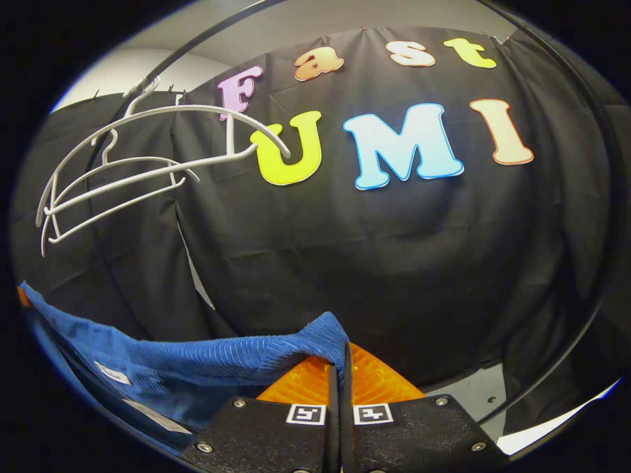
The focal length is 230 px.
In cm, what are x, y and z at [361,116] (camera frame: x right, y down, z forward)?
(15.3, -50.6, 69.7)

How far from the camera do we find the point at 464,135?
55.7cm

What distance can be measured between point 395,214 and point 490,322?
0.669m

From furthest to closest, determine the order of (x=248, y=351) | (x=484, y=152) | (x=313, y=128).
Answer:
(x=313, y=128) > (x=484, y=152) > (x=248, y=351)

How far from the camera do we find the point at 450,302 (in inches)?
25.80

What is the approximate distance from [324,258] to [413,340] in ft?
1.683

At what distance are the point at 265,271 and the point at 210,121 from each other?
0.944 meters

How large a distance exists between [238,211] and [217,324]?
686 millimetres

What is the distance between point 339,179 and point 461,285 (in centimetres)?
60.7

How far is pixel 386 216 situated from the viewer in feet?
2.278

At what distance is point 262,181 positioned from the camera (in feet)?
2.830

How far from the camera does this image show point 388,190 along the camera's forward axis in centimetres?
68.6

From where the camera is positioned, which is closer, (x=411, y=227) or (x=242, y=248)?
(x=411, y=227)

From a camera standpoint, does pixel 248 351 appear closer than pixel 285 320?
Yes

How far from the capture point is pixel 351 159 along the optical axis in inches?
28.68

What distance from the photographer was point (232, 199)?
0.920 m

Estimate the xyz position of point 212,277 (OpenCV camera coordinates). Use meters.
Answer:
(-0.521, 0.224, 1.011)

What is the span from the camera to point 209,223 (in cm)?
97.9

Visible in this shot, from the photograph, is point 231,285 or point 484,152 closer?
point 484,152

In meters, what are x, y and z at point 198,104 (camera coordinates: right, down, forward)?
(-0.725, -0.886, 0.960)

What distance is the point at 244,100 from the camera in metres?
0.872

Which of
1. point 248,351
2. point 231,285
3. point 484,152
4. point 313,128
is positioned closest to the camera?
point 248,351

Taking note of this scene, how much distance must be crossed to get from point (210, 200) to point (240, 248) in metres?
0.317
